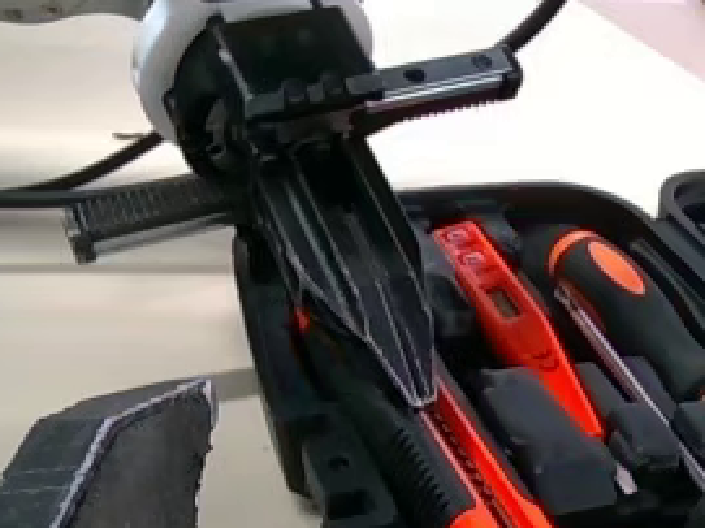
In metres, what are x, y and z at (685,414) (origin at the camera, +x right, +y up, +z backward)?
(0.087, -0.039, -0.258)

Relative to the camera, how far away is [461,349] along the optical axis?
0.30 metres

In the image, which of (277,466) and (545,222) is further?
(545,222)

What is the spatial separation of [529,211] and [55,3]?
0.528 feet

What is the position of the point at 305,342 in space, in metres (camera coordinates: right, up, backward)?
(-0.011, -0.020, -0.265)

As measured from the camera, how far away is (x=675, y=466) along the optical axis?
0.796 feet

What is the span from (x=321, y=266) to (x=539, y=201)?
132 millimetres

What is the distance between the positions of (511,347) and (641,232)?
0.269ft

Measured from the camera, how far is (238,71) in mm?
245

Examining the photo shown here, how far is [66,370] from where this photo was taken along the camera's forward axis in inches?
11.48

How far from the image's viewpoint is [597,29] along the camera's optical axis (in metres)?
0.61

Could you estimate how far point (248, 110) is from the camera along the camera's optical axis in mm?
240

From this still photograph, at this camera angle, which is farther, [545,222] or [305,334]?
[545,222]

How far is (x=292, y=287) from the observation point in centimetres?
25.4

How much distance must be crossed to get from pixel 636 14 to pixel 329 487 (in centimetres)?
51.2

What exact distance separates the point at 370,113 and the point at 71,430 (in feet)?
0.59

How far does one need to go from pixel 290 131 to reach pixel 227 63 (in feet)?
0.07

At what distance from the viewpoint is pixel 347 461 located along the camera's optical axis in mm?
228

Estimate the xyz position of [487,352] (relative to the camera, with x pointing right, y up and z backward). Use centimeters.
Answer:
(3.9, -2.5, -29.4)

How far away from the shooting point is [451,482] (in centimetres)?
22.2
